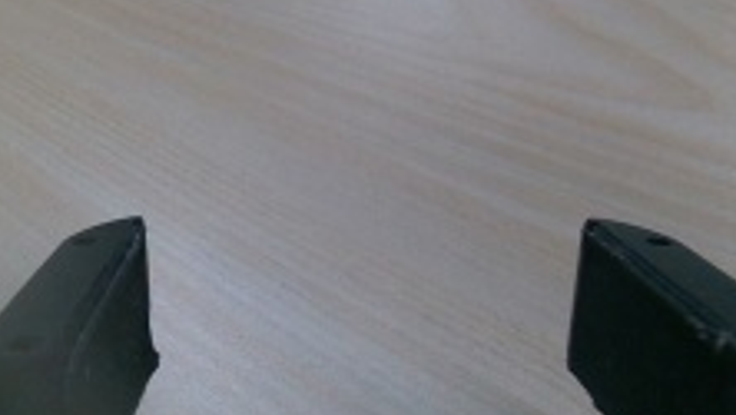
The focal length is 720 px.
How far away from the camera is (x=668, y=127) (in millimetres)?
171

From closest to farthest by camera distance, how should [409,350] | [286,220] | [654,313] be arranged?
1. [654,313]
2. [409,350]
3. [286,220]

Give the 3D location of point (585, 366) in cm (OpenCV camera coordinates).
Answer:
(2.9, 2.1, 9.9)

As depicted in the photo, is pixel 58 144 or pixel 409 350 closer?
pixel 409 350

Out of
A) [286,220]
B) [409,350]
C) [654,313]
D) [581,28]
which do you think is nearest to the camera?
[654,313]

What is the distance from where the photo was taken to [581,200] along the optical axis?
0.160 meters

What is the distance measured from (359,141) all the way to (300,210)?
24 millimetres

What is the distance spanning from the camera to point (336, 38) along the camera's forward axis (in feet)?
0.645

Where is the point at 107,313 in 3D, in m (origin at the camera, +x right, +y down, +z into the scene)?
(-0.029, 0.012, 0.078)

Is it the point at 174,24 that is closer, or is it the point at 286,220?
the point at 286,220

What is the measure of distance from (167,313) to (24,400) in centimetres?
8.3

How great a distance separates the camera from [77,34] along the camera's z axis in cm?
20.5

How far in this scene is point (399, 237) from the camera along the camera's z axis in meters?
0.156

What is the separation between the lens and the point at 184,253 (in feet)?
0.514

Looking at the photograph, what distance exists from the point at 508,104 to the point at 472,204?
0.032 meters

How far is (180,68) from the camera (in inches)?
7.62

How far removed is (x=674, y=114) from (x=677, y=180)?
0.77 inches

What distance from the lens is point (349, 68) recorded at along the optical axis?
0.189m

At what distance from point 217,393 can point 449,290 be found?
0.051m

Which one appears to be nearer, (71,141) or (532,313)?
(532,313)

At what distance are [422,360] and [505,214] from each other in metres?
0.039

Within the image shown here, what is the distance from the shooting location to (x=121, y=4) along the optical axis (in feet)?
0.697

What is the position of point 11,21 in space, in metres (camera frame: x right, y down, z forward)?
(-0.110, -0.057, 0.212)
